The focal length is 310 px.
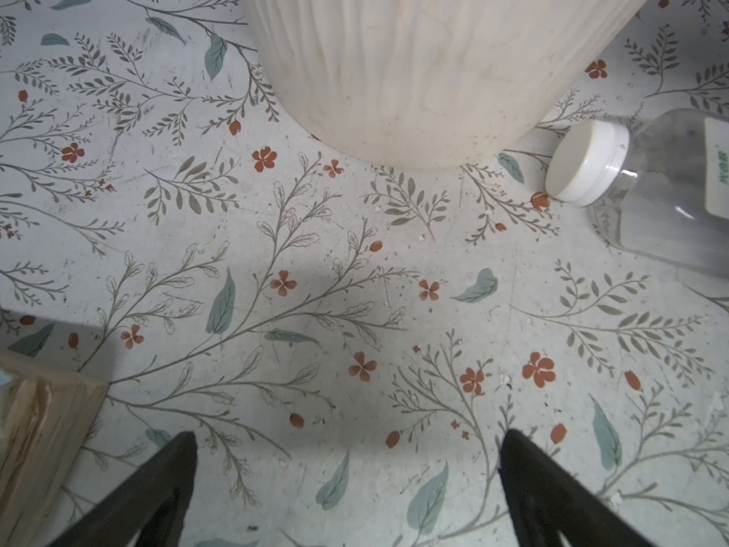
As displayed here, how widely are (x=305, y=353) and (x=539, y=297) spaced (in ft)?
0.435

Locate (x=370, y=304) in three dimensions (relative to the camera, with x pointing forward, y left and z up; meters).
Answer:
(0.173, -0.003, -0.016)

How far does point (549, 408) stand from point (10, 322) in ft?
0.976

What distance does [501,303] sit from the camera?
0.579 ft

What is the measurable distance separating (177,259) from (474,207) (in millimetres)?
181

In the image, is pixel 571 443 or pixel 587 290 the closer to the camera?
pixel 571 443

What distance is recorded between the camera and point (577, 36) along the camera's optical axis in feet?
0.403

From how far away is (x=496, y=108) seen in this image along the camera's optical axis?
0.150 m

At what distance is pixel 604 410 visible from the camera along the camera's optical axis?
0.541 ft

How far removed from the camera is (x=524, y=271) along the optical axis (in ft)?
0.597

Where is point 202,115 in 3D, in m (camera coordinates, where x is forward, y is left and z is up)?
(0.201, 0.110, 0.100)

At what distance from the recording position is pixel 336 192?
0.190 meters

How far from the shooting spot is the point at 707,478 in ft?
0.521

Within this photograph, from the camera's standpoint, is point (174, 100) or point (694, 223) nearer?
point (694, 223)

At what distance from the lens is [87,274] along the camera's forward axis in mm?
170

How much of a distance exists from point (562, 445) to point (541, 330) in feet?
0.174

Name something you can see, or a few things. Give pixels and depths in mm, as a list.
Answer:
- bottle (689, 189): 151 mm

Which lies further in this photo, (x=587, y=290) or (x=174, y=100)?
(x=174, y=100)
